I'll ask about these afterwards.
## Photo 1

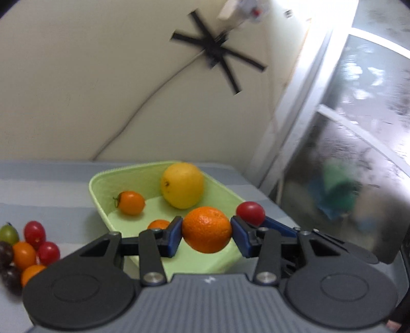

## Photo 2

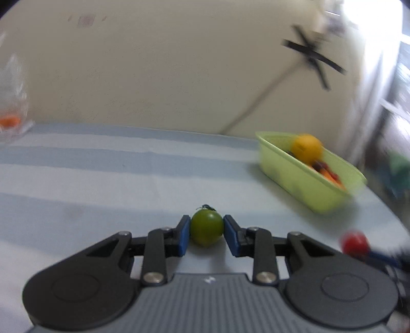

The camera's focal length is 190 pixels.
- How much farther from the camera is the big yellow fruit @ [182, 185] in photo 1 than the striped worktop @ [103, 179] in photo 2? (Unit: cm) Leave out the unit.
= 4.2
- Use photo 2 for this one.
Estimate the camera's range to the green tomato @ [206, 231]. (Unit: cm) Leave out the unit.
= 13.7
